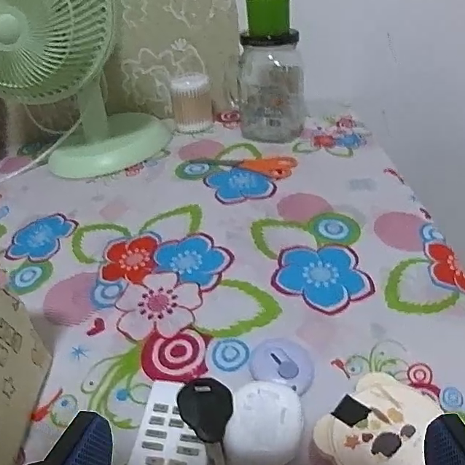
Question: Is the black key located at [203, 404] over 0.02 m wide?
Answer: yes

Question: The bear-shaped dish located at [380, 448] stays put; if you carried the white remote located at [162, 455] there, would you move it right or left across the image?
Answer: right

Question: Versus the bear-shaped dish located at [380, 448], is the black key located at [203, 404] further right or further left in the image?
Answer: left

